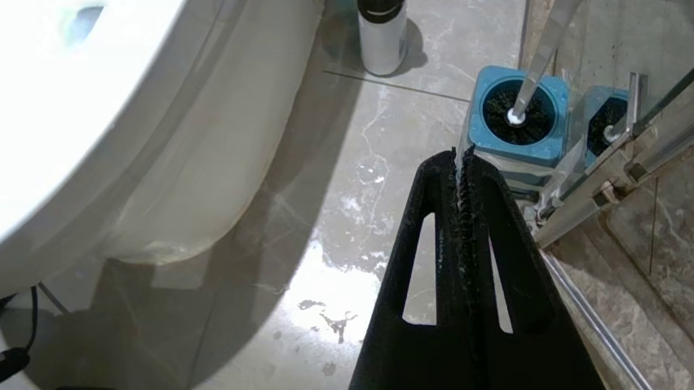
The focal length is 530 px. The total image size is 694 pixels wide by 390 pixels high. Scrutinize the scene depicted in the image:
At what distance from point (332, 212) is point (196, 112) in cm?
28.9

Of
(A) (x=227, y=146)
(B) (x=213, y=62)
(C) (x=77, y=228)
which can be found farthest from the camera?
(A) (x=227, y=146)

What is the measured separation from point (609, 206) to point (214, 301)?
0.487 metres

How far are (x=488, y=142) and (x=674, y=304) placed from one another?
0.342 m

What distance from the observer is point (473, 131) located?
54.1 cm

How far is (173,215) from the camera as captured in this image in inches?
23.46

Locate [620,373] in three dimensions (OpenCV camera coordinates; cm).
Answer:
(32.1, 21.0, 58.0)

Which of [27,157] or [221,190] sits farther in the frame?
[221,190]

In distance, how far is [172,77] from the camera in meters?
0.354

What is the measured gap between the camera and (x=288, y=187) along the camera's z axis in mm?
721

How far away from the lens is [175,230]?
62.1 centimetres

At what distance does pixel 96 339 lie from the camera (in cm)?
68.9

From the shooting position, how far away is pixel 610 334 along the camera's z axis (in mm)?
588

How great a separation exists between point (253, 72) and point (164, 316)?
32.7 centimetres

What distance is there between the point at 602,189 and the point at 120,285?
59.2 cm

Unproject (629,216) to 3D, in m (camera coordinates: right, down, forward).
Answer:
(0.378, 0.028, 0.663)

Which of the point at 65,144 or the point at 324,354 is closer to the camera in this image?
the point at 65,144

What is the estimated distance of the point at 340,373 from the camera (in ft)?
2.105

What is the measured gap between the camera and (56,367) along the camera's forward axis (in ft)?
2.242

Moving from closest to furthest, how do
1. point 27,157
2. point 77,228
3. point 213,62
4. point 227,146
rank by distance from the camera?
1. point 27,157
2. point 77,228
3. point 213,62
4. point 227,146

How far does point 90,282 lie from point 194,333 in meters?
0.156

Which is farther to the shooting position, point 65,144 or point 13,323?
point 13,323

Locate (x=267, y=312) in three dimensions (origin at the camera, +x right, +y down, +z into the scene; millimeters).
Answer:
(-98, 148, 676)
